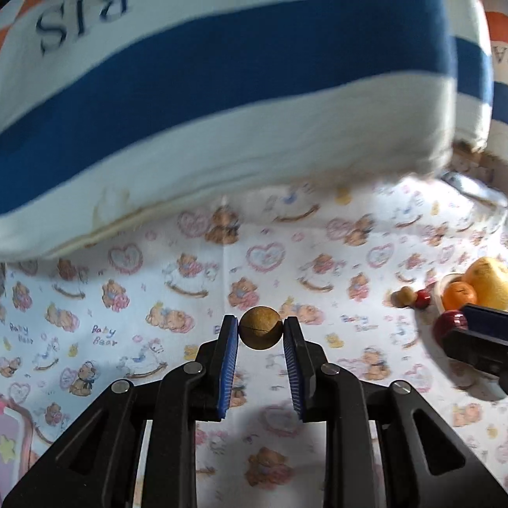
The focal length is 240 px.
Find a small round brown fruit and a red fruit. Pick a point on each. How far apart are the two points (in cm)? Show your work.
Small round brown fruit: at (261, 328), depth ~ 11.7 cm
Red fruit: at (449, 324), depth ~ 10.6 cm
Difference across the image ~ 11.2 cm
Depth difference = 11.7 - 10.6 = 1.1 cm
Total distance = sqrt(difference across the image**2 + depth difference**2) = sqrt(11.2**2 + 1.1**2) = 11.3 cm
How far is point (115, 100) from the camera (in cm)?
9.0
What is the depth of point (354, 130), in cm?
9.1
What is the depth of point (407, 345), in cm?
20.4
